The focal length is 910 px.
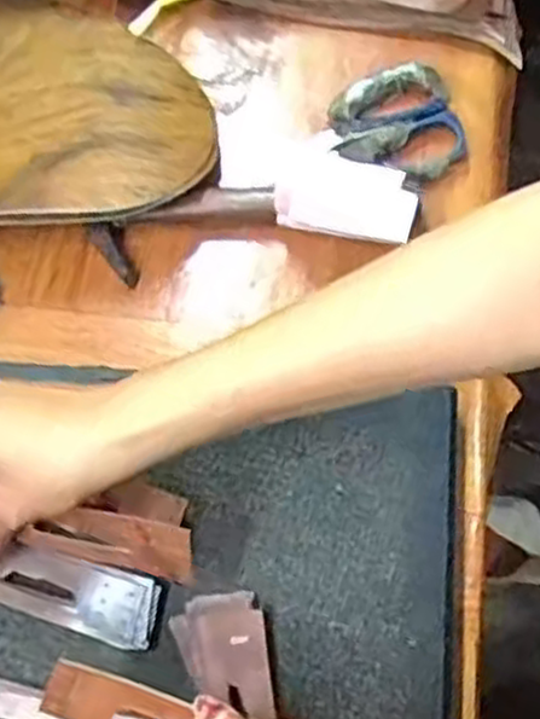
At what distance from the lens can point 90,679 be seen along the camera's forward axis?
41.9cm

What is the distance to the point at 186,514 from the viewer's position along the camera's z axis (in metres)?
0.509

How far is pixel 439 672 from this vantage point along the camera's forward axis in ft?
1.587

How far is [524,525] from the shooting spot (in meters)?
0.771

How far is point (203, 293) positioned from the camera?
588 mm

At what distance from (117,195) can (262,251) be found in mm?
98

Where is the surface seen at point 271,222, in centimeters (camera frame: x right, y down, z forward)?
(0.2, -8.7, 58.4)

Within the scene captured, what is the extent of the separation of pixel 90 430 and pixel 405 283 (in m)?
0.152

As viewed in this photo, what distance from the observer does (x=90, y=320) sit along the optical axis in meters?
0.590

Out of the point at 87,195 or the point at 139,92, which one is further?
the point at 139,92

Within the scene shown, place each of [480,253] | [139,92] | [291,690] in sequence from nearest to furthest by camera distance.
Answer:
[480,253], [291,690], [139,92]

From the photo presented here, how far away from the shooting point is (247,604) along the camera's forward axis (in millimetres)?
486

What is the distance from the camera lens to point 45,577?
49.7 cm

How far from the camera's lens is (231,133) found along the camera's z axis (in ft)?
2.032

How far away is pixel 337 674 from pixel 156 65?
40.6cm

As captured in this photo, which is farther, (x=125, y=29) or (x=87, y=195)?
(x=125, y=29)

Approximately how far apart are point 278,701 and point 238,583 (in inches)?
2.51

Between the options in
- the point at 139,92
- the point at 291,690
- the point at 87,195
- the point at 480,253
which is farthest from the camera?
the point at 139,92

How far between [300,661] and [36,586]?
143mm

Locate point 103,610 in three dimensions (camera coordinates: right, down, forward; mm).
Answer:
(-85, 129, 484)

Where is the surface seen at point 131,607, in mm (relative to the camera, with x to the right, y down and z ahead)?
(-71, 128, 486)

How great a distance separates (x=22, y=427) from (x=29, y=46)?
336 mm

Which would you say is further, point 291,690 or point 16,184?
point 16,184
